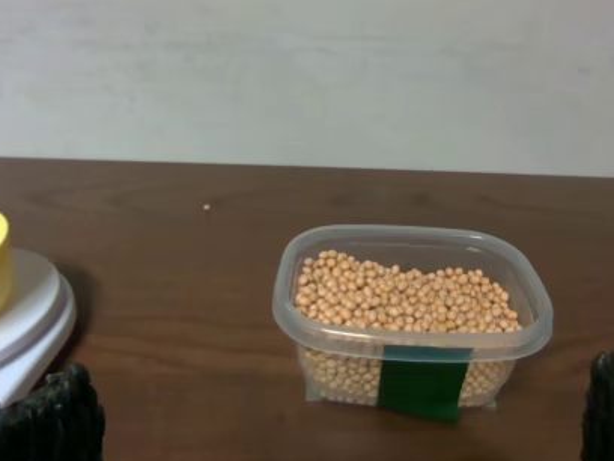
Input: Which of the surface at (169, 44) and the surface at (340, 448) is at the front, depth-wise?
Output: the surface at (340, 448)
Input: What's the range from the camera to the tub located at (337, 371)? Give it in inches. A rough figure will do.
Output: 11 inches
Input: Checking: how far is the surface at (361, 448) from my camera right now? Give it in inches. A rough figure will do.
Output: 11 inches
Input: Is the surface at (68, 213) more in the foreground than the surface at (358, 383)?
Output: no
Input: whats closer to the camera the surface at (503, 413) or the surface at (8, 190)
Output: the surface at (503, 413)
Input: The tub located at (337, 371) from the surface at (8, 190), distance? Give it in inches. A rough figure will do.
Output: 19 inches
